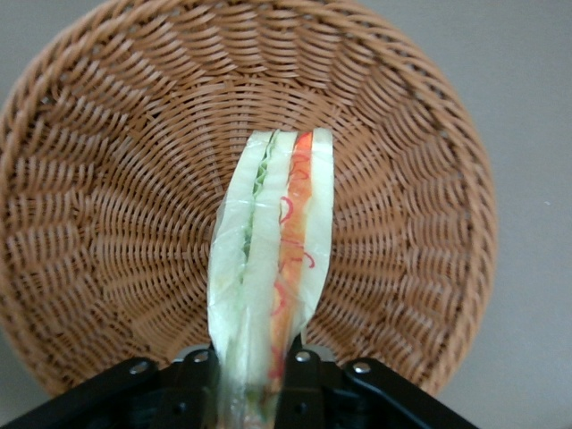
Find the basket and give the pixel.
=> x=107, y=232
How far off is the surface at x=209, y=97 from whoever took this picture? A rough figure will do. Tell me briefly.
=> Looks like 0.22 meters.
Report the depth value at the surface at x=387, y=241. A rough figure will do. Tell me briefly.
=> 0.23 meters or so.
